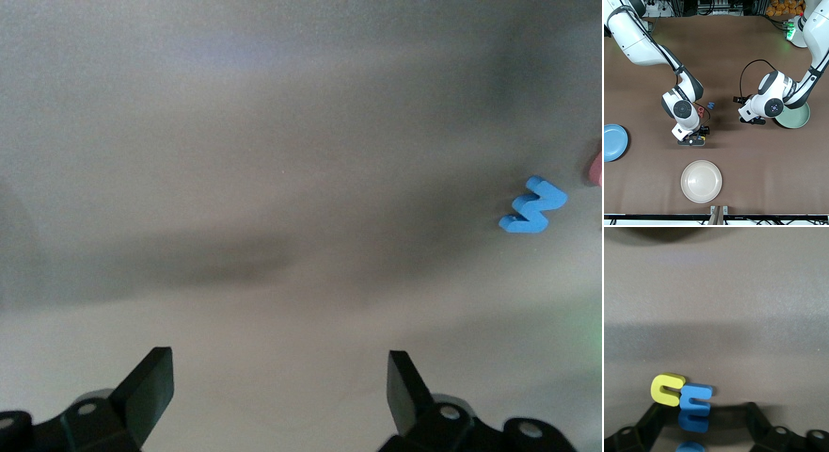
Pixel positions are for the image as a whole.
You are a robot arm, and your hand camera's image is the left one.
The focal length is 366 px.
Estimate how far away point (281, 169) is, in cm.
18.7
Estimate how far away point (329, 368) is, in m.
0.292
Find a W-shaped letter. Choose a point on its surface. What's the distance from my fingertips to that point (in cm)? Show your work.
Where the fingertips would meet: pixel (281, 367), depth ≈ 16.4 cm
W-shaped letter: pixel (534, 206), depth ≈ 23.2 cm
Forward = object depth − fingertip depth = 23.2 − 16.4 = 6.8 cm
Right of the fingertips ≈ 15.8 cm
Down from the fingertips ≈ -7.7 cm
Total distance = √(forward² + right² + down²) = √(6.8² + 15.8² + (-7.7)²) = 18.8 cm
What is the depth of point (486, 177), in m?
0.220
